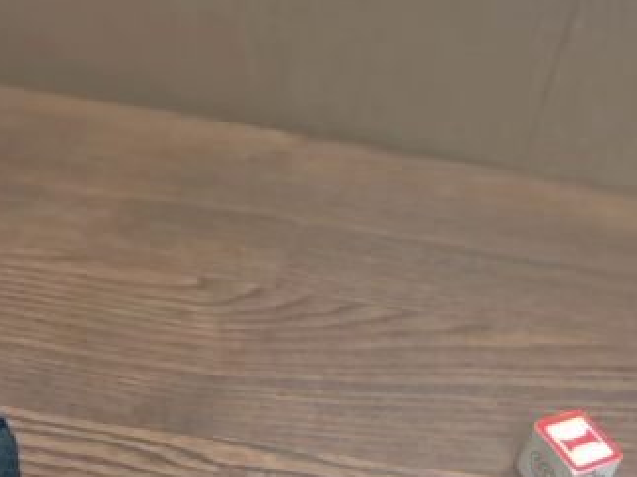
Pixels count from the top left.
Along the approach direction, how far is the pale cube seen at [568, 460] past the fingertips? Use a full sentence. For the fingertips to be even with the pale cube seen at [568, 460], the arm must advance 13.5 centimeters.
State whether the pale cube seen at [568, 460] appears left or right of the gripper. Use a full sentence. Relative to the gripper, the pale cube seen at [568, 460] is on the right.
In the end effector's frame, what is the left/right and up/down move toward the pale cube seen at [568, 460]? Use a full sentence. To line the gripper up with the pale cube seen at [568, 460] in its own frame, it should move 10.0 centimeters to the right and 14.2 centimeters down.
